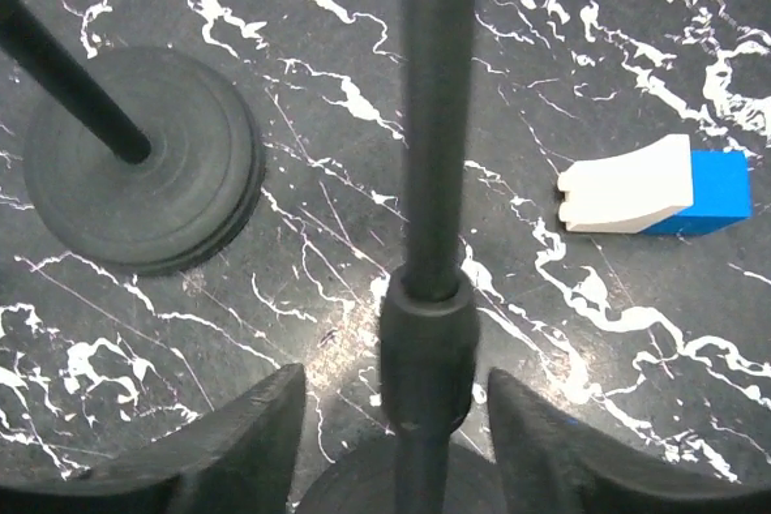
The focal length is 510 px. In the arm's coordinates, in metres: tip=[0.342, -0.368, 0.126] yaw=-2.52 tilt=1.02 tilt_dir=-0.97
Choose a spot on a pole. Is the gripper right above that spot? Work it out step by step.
Pole: pixel (21, 35)
Spot straight below the gripper: (394, 379)
Error right in the image ≈ -0.118 m
Error up in the image ≈ 0.105 m
Image right, in the arm's axes = (cos(yaw), sin(yaw)) = (cos(-2.52), sin(-2.52)) = (-0.813, -0.582)
Image up, in the arm's axes = (-sin(yaw), cos(yaw)) = (0.582, -0.813)
Move = error right × image right + error up × image up = -0.118 × (-0.813, -0.582) + 0.105 × (0.582, -0.813) = (0.157, -0.017) m
New position = tip + move = (0.342, -0.368) + (0.157, -0.017) = (0.499, -0.385) m
Distance to move = √(0.157² + (-0.017)²) = 0.158 m
Lined up (within 0.02 m)? 0.158 ≥ 0.02, so no
